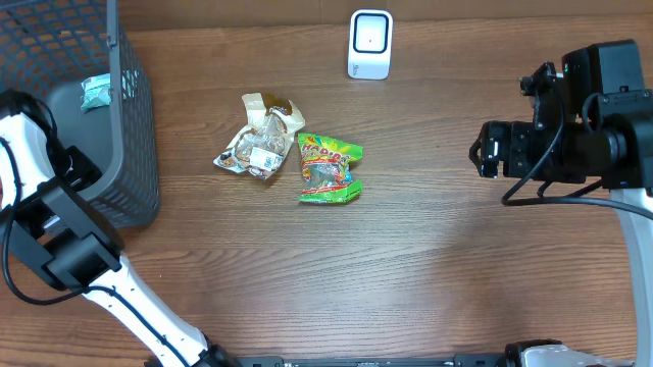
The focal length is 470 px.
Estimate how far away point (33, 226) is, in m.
0.572
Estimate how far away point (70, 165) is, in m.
0.810
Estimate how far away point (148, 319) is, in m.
0.629
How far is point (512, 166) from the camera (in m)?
0.539
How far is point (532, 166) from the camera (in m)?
0.542
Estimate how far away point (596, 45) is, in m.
0.431
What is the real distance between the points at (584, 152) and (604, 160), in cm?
4.2
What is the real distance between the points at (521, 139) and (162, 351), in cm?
54.9
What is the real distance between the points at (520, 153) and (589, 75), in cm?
12.0
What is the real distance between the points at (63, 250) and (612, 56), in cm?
62.8
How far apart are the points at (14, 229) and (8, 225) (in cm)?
0.8
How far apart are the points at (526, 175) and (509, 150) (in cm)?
3.7
